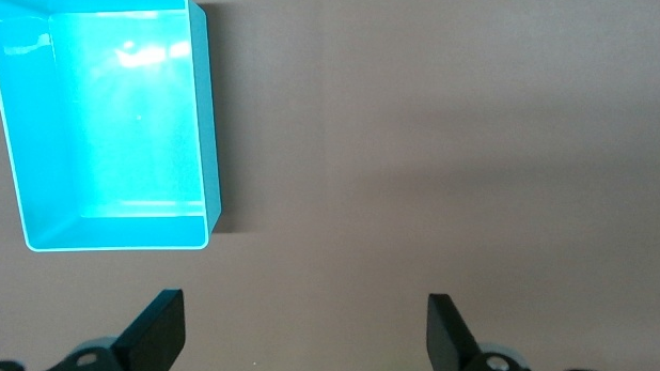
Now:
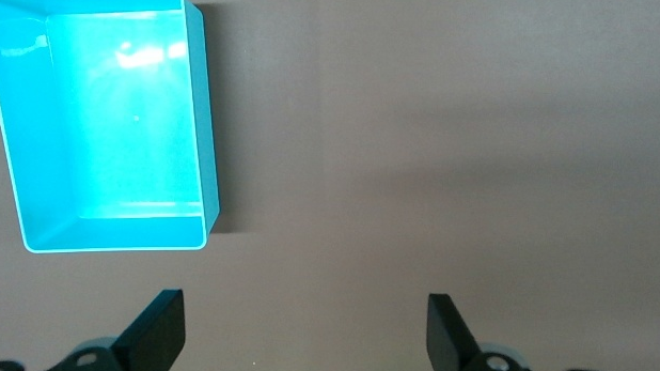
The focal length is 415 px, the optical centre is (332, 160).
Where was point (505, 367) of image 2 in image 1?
on the gripper
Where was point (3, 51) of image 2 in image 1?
[6, 50]
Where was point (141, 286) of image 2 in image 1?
[142, 285]
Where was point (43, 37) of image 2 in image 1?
[46, 36]
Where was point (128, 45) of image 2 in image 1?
[131, 44]
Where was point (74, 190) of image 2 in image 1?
[75, 189]
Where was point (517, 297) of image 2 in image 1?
[518, 298]
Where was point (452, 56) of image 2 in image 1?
[455, 57]
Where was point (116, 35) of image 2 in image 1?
[119, 34]
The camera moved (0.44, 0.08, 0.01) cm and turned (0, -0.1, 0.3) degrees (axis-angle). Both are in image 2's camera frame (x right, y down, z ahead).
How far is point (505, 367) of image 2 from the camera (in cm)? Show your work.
Match in image 1: it moves with the camera, so can't triangulate
Estimated depth ≈ 10.4 cm
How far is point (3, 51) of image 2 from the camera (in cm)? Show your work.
Match in image 1: (6, 50)
Lens distortion: small
Without the rotation = (6, 50) rotated by (0, 0.1, -0.3) degrees = (7, 52)
Parallax in x = 7 − 3 = 4 px, too small to triangulate
Estimated depth ≈ 51.0 cm
